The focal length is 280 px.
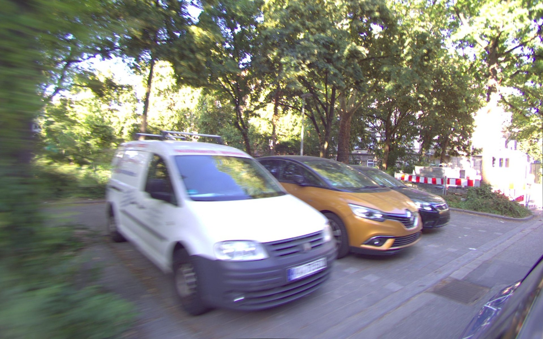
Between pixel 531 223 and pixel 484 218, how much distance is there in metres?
1.04

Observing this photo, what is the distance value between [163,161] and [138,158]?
0.50 meters

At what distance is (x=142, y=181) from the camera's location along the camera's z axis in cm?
395

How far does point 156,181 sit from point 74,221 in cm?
424

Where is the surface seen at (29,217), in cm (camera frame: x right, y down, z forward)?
(-543, 112, 641)

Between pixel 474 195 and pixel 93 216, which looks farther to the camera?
pixel 474 195

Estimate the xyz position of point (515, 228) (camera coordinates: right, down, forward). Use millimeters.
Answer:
(6286, 1525, 7119)

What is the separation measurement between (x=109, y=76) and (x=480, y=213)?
10.8 metres

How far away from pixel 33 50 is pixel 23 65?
14 centimetres

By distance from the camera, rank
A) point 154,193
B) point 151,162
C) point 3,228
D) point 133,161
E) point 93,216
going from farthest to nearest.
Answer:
point 93,216 > point 3,228 > point 133,161 > point 151,162 > point 154,193

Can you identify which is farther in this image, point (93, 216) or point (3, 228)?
point (93, 216)

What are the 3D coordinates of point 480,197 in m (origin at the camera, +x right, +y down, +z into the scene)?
(7.24, 1.04, 9.54)

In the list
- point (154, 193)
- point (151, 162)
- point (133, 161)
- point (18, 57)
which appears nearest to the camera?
point (18, 57)

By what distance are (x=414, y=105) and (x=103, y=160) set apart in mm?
22749

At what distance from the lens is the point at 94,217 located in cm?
645

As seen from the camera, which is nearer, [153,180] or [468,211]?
[153,180]

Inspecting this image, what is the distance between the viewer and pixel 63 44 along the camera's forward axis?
195 centimetres

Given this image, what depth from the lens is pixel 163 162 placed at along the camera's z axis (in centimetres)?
419

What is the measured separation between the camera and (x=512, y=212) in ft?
29.0

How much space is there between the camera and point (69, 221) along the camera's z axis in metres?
6.00

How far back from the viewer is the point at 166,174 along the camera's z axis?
405 centimetres

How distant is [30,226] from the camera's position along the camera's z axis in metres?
5.55

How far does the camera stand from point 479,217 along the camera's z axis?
847 centimetres
